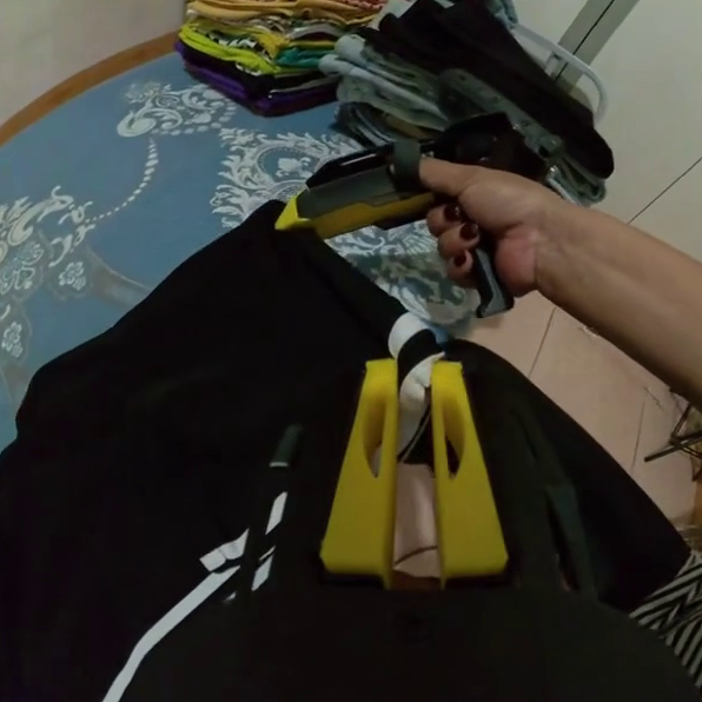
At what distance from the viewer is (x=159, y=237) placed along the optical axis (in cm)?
47.2

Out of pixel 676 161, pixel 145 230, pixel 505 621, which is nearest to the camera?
pixel 505 621

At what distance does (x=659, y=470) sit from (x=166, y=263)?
2331 mm

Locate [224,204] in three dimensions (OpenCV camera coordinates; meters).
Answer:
(-0.218, -0.244, 0.516)

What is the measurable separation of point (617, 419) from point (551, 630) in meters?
1.93

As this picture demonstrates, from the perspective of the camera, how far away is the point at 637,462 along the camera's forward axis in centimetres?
127.1

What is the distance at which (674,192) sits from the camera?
36.08 inches

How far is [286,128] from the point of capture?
62.8 centimetres

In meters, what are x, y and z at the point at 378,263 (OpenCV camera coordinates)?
(0.040, -0.137, 0.506)

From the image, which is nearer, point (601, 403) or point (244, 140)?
point (244, 140)

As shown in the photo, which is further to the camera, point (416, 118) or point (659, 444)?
point (659, 444)

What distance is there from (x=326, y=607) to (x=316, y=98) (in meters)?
0.88

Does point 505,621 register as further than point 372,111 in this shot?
No

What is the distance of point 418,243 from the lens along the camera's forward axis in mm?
540

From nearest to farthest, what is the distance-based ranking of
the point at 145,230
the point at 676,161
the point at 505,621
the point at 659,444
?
the point at 505,621 < the point at 145,230 < the point at 676,161 < the point at 659,444

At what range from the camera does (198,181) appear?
0.53 m

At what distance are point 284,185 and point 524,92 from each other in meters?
0.42

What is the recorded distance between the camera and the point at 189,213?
0.50 metres

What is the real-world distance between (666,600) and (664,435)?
2.02 m

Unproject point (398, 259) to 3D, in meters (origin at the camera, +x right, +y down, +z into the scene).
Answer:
(0.073, -0.147, 0.516)

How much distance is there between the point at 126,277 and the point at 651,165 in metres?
1.82

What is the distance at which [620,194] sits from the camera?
3.643 feet

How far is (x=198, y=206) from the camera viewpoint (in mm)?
507
